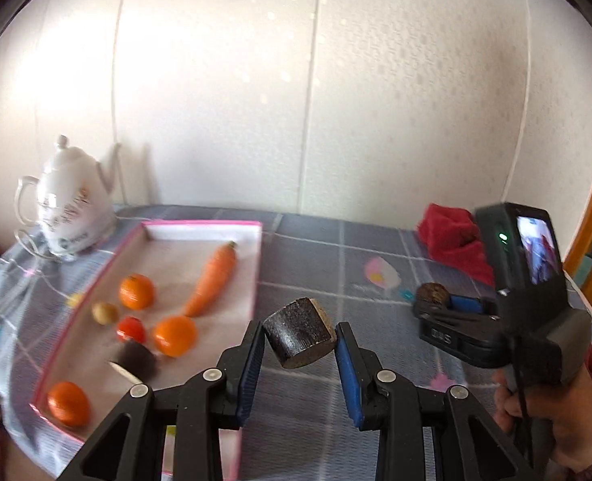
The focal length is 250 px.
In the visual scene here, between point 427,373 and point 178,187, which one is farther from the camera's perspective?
point 178,187

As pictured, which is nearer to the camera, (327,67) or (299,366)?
(299,366)

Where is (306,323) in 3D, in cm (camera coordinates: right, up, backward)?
(0.5, -3.5, -10.1)

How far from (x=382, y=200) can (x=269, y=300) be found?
26.9cm

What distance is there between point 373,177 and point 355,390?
1.219 feet

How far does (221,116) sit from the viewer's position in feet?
1.19

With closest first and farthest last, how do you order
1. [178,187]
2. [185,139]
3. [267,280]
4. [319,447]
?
[319,447]
[267,280]
[185,139]
[178,187]

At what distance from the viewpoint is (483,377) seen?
0.17m

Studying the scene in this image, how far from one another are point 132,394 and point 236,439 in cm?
11.5

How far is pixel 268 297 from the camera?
0.849 feet

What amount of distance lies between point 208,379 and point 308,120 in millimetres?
373

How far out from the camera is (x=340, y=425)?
14.6cm

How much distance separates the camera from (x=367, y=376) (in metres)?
0.07

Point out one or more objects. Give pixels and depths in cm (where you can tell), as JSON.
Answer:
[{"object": "carrot", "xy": [213, 280], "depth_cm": 24.4}, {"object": "white teapot", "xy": [72, 207]}, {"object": "small red fruit", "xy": [131, 328], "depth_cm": 17.7}, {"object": "small yellowish fruit", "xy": [104, 312], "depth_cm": 18.7}, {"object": "pink tray", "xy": [256, 264]}]

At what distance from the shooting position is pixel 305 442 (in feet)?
0.44

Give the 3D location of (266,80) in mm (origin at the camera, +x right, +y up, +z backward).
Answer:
(-46, 249, -326)

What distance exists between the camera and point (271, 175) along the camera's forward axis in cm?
40.9

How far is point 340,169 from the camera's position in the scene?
0.39m
